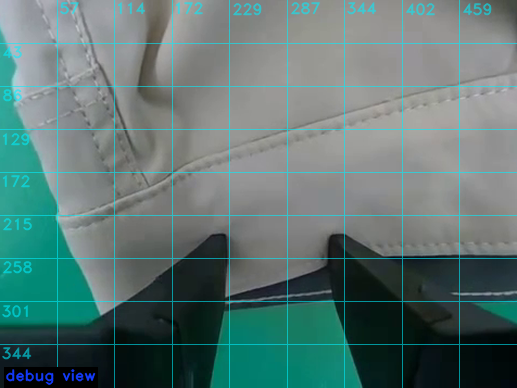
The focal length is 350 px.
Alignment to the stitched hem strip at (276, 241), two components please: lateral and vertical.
0.2 centimeters to the left; 0.3 centimeters up
